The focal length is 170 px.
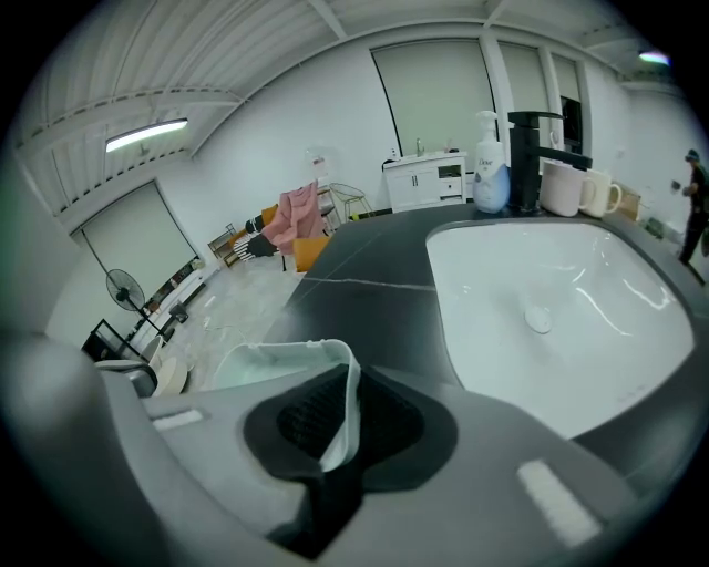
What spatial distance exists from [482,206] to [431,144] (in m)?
2.639

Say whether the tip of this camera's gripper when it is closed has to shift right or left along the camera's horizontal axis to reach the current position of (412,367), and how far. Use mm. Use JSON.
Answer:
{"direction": "right", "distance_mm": 48}

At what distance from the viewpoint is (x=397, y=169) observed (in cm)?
178.8

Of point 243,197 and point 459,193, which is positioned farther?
point 243,197

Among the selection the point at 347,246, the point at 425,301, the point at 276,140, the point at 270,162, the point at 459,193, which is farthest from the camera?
the point at 270,162

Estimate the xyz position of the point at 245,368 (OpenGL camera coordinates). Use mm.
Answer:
(-104, -79, -130)

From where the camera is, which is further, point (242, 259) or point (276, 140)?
point (242, 259)

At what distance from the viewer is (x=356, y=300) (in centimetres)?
17.9

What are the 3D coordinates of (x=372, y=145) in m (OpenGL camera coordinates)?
(0.235, 1.988, -1.980)

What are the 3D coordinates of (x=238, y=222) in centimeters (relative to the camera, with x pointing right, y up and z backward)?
(-263.3, 139.9, -316.4)

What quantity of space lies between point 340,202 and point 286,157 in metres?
1.246

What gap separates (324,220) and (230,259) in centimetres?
259.2

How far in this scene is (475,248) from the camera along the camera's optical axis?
0.247 metres

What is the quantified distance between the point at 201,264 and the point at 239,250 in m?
1.064

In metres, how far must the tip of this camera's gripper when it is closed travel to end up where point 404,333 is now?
0.055

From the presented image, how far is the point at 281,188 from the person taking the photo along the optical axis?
258.1cm

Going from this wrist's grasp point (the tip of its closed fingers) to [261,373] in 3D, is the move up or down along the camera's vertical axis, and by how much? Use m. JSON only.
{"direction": "down", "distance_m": 0.028}

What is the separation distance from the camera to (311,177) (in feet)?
7.872

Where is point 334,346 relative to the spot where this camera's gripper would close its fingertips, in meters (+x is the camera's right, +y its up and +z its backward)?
(-0.009, 0.008, -0.011)

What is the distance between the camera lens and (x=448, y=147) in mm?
1845

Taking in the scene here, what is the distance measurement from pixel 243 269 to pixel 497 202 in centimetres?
339.3

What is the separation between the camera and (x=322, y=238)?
1.469 meters

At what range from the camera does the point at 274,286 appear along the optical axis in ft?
6.104

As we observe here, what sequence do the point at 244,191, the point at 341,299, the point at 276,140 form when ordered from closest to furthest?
the point at 341,299
the point at 276,140
the point at 244,191

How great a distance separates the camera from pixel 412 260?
20.6cm

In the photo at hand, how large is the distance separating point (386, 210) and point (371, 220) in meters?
2.471

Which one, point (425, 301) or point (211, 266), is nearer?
point (425, 301)
